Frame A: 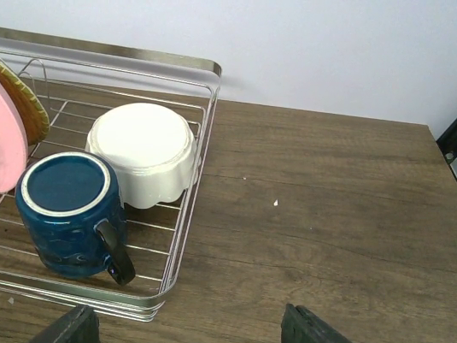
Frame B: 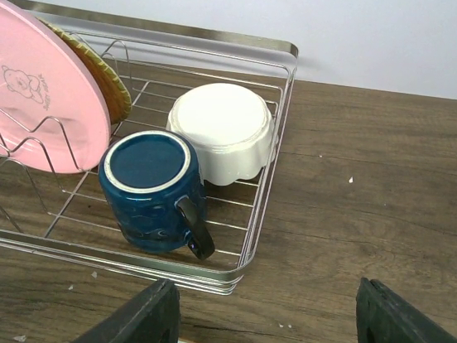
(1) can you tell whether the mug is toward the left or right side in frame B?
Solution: left
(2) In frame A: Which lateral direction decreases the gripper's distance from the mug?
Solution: left
